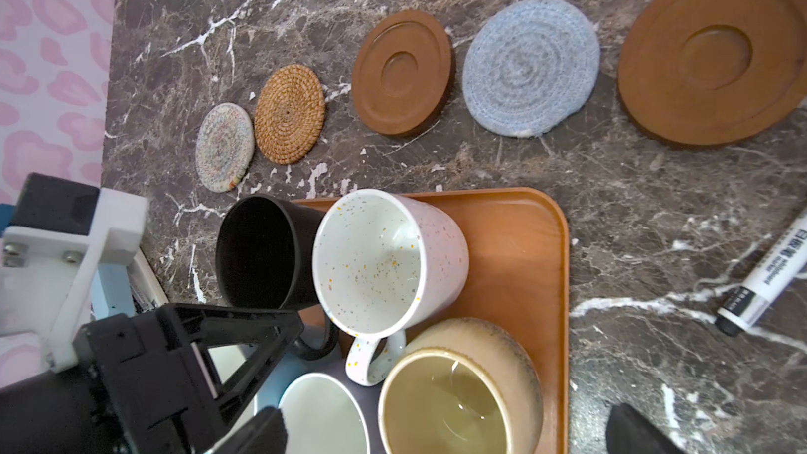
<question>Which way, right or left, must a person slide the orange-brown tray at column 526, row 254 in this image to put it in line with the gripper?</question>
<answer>left</answer>
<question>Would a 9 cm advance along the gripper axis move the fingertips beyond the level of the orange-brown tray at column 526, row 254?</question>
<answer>Nope.</answer>
